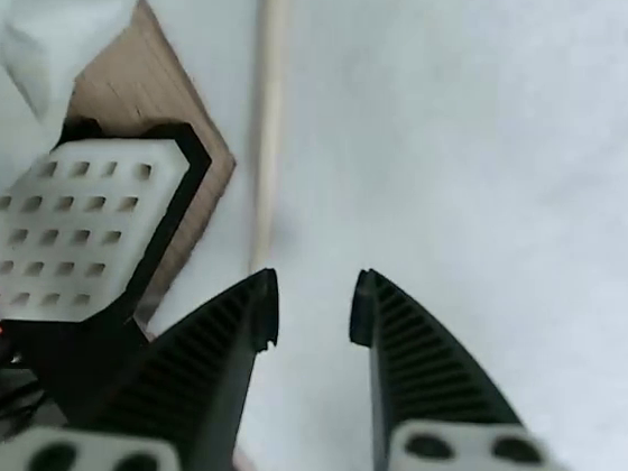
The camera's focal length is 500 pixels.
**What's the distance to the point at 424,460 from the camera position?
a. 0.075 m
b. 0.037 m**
a

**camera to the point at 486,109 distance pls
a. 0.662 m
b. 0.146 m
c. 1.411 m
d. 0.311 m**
b

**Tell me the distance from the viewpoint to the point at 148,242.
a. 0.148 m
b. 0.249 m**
a

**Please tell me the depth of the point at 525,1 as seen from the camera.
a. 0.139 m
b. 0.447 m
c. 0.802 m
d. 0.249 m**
a

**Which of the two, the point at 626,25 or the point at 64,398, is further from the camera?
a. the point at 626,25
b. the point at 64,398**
b

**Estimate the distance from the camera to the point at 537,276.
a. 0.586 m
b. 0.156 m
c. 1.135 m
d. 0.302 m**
b

